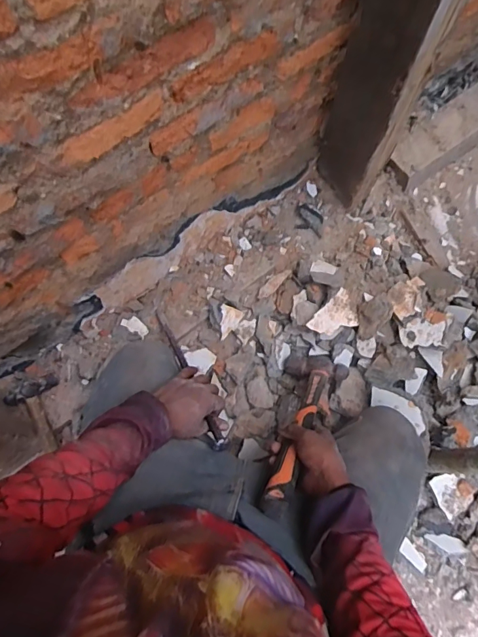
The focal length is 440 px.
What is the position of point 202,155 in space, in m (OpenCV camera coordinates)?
(-0.059, -0.262, 0.698)

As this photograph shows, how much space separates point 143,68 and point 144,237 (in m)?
0.298

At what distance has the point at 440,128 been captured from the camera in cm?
96.1

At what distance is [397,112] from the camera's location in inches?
26.36

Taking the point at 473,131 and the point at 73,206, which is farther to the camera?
the point at 473,131

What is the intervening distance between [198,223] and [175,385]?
311mm

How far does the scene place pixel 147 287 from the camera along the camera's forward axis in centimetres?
86.6

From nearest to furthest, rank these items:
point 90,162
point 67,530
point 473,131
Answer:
point 67,530, point 90,162, point 473,131

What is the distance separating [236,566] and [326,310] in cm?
55.2

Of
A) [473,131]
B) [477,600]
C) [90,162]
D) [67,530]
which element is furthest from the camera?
[473,131]

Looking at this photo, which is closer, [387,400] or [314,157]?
[387,400]

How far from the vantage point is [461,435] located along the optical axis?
773mm

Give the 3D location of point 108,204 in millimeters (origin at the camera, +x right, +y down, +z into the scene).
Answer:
(-193, -169, 644)

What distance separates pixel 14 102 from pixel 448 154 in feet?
2.834

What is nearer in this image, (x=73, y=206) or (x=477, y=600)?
(x=73, y=206)

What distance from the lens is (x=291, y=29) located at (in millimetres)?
596

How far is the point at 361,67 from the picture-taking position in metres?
0.651

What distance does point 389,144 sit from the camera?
756mm

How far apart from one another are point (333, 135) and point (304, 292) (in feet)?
0.972

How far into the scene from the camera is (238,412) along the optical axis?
80.9cm

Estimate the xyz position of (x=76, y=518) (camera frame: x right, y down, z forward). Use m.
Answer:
(-0.178, 0.219, 0.475)

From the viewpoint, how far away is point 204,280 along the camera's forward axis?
876mm

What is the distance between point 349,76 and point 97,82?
40.3 centimetres
